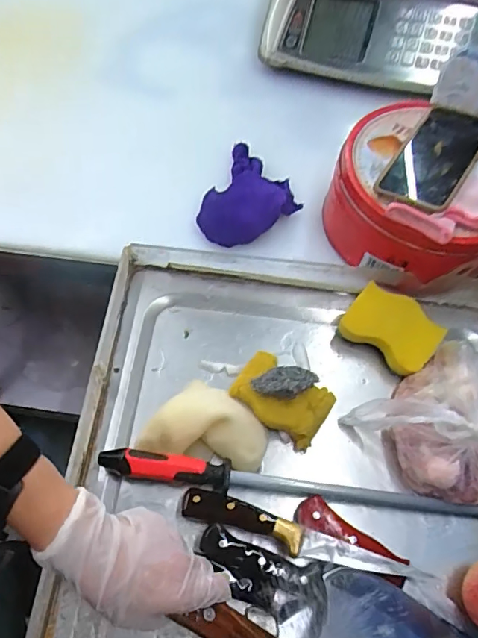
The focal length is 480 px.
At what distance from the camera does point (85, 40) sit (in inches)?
33.12

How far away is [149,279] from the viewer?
2.079 feet

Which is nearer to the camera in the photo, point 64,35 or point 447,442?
point 447,442

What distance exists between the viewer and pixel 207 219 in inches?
25.79

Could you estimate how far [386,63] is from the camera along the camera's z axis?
816mm

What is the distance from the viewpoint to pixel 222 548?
0.439m

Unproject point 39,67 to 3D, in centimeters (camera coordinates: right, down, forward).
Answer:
(-31.9, -38.4, 81.6)

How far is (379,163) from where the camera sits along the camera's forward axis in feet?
2.038

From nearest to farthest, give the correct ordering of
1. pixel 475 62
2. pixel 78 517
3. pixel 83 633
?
pixel 78 517, pixel 83 633, pixel 475 62

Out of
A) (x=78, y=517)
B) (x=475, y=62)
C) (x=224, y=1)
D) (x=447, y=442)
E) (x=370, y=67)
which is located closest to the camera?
(x=78, y=517)

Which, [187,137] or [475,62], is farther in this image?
[187,137]

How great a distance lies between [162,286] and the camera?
628mm

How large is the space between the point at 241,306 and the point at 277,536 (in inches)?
11.20

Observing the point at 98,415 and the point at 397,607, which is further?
the point at 98,415

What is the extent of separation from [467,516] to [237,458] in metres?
0.248

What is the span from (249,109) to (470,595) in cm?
75.0

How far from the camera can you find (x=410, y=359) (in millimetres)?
571

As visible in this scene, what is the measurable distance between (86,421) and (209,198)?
0.334 metres

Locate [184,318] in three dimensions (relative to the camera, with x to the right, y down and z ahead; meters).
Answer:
(-0.070, 0.003, 0.614)

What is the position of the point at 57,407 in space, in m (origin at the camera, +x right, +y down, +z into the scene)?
(-0.501, 0.246, 1.266)

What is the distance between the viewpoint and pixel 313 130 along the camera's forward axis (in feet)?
2.866

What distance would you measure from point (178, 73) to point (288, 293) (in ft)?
1.490

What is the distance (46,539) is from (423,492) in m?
0.381
